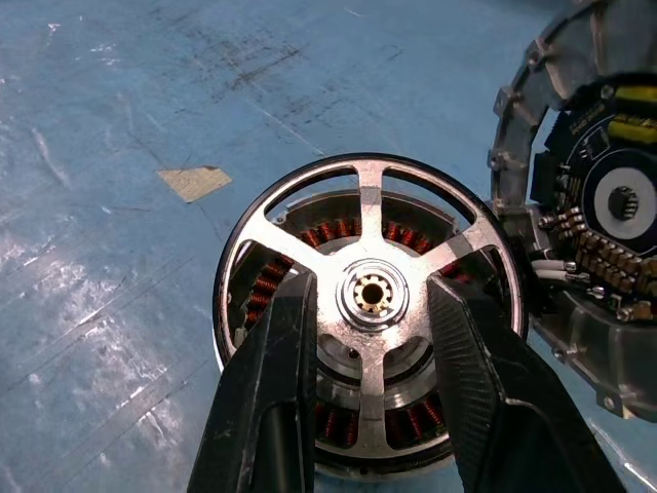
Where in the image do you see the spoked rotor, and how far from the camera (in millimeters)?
(361, 238), 104 millimeters

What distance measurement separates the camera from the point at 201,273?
171 mm

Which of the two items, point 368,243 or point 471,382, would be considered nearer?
point 471,382

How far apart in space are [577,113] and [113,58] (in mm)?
266

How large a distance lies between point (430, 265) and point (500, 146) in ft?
0.170

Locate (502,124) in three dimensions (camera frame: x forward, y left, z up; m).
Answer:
(0.122, -0.054, 0.037)

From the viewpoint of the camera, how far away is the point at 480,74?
0.250 metres

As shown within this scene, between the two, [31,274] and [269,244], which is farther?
[31,274]

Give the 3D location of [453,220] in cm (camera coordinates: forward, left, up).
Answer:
(11.8, -3.8, 0.8)

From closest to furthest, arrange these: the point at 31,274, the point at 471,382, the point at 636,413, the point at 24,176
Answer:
1. the point at 471,382
2. the point at 636,413
3. the point at 31,274
4. the point at 24,176

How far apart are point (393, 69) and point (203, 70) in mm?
118

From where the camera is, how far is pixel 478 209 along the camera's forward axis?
10.7 centimetres

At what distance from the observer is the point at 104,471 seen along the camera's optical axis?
0.131 m

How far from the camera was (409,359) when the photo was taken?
4.23 inches

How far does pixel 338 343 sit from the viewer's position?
4.18 inches

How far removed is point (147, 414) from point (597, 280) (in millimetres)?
146

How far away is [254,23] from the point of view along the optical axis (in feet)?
0.923

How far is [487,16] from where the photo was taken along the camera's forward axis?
28.8 cm
